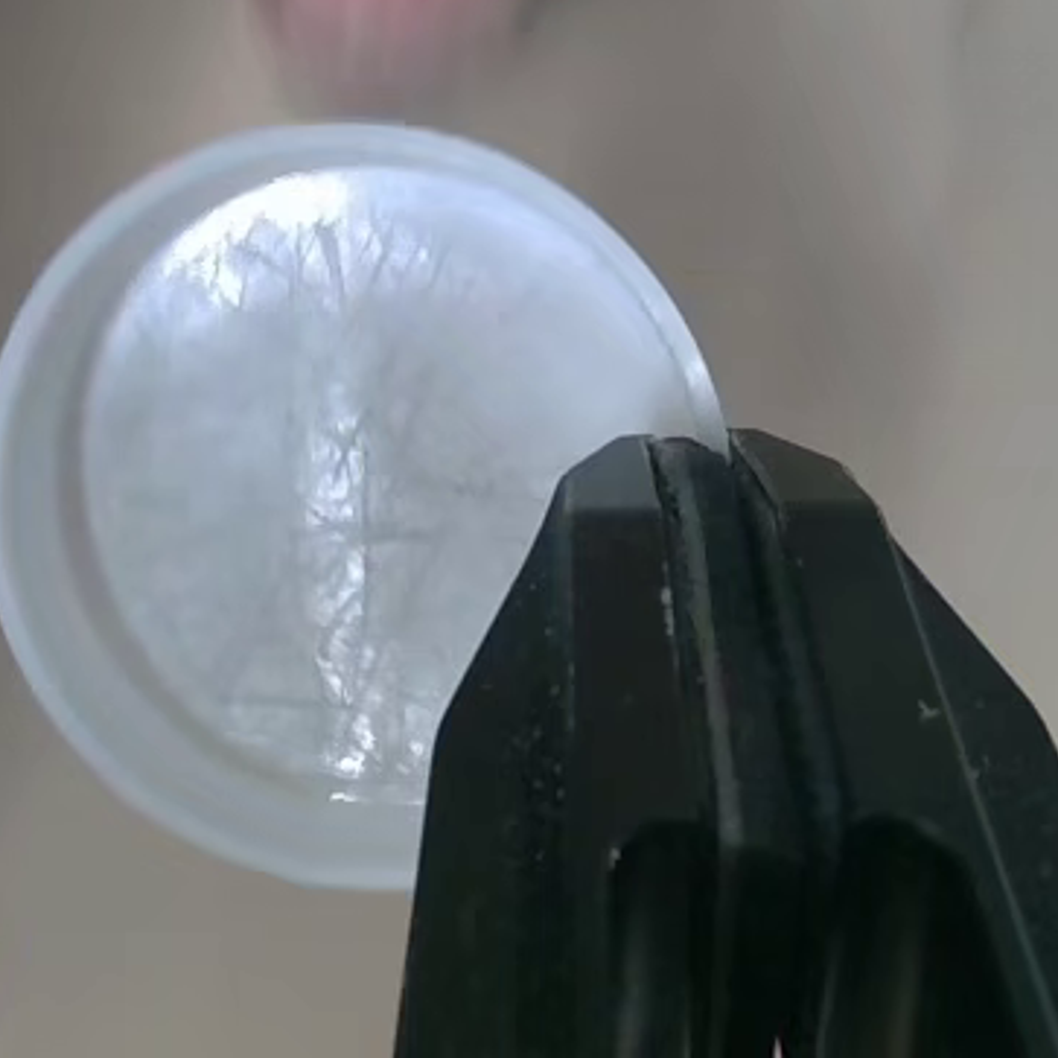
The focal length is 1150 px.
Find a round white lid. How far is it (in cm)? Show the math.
Pixel: (304, 386)
Endpoints: (91, 766), (522, 167)
Span in the image = √((522 − 91)² + (766 − 167)²) = 738 px
Physical span ≈ 6.8 cm
Depth = focal length × physical span ÷ span in the image = 1150 × 6.8 ÷ 738 = 10.6 cm
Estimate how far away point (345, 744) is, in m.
0.111
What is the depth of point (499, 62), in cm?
26.4
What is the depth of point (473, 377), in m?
0.113
